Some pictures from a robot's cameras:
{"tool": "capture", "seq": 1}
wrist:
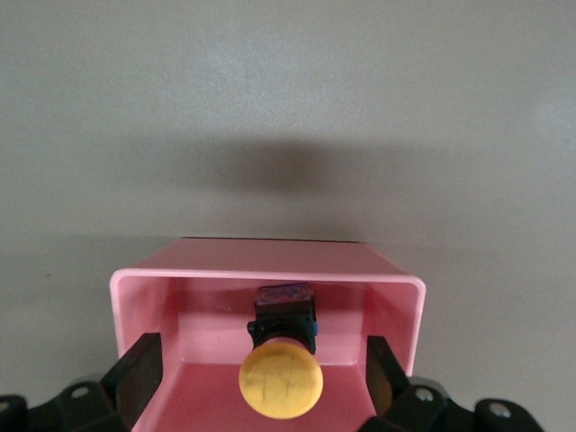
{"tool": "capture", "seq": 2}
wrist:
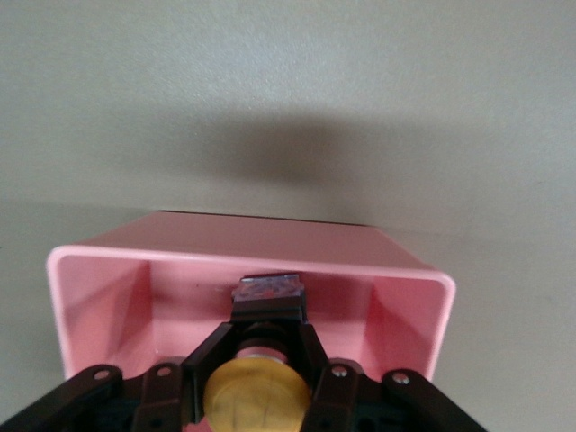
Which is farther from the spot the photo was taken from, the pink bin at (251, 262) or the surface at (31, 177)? surface at (31, 177)
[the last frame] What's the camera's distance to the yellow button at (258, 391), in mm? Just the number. 116
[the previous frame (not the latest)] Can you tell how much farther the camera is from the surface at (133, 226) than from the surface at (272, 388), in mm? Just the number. 67
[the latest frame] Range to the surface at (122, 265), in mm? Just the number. 164
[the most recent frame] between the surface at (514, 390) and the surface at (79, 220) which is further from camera surface at (514, 390)
